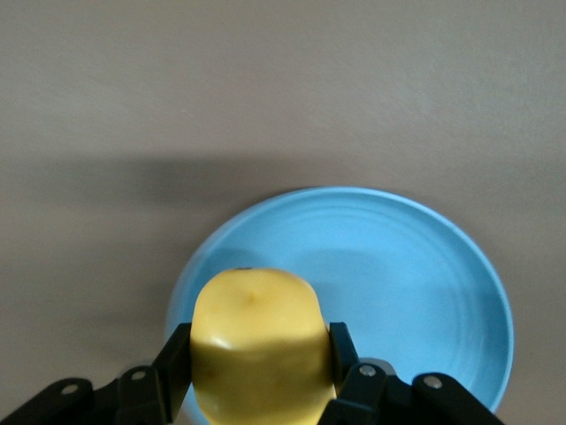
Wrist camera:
How far is the surface at x=442, y=73 from me, looking through this camera?
7.3 in
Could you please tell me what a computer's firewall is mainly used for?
Blocking unwanted network traffic
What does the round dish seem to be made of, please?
Most likely plastic
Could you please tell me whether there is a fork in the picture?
No, there is no fork in the picture.
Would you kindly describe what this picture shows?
A black gripper holds a smooth, rounded yellow object in front of a blue plate on a plain greyish-brown surface.
Please estimate how far the spot at pixel x=258, y=341 lies from the light-blue plate at pixel x=416, y=292.
4.5 in
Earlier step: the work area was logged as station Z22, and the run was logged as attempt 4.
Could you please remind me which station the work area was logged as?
The work area was logged as station Z22.
